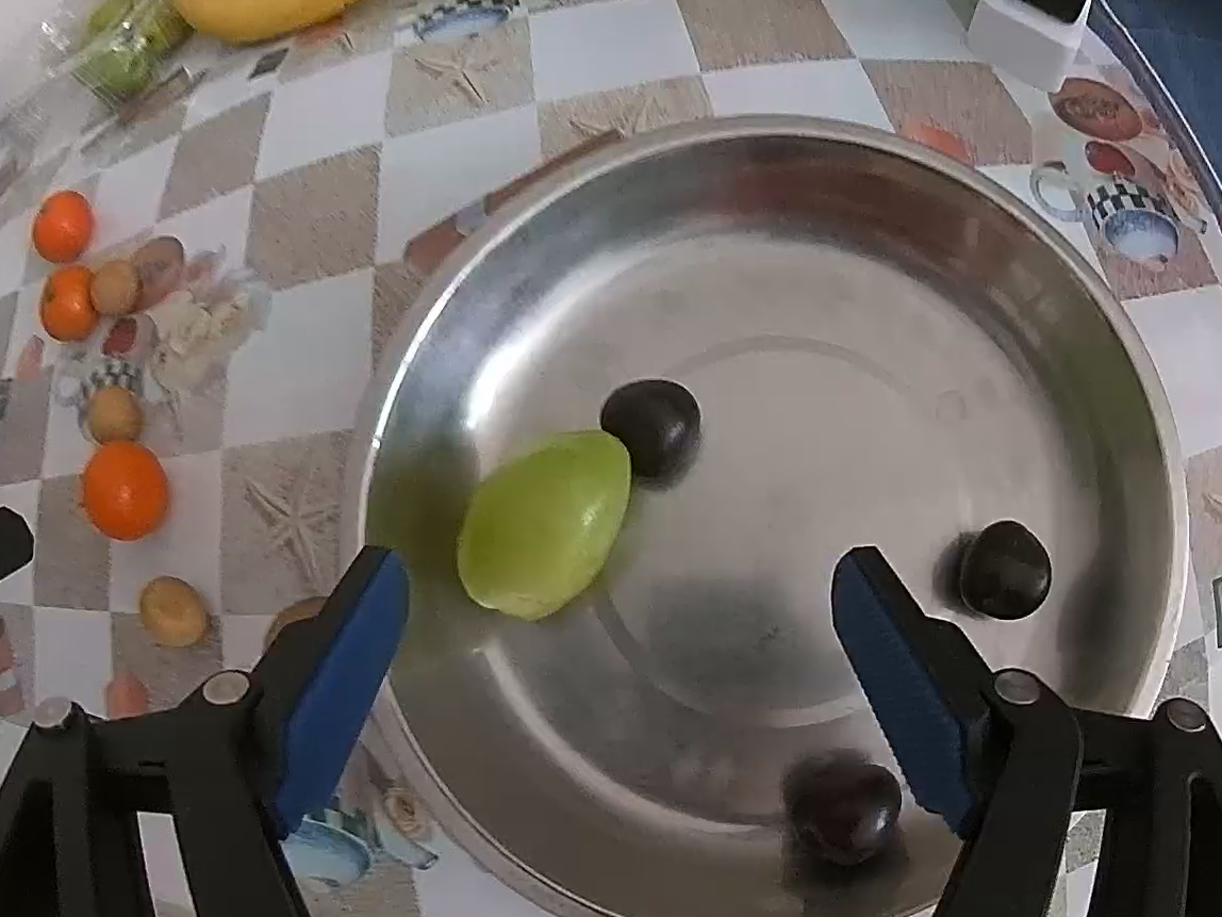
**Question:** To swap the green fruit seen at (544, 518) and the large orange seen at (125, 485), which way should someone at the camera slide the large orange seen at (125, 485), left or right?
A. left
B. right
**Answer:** B

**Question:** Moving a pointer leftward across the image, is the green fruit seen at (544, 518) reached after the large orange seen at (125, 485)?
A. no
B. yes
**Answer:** A

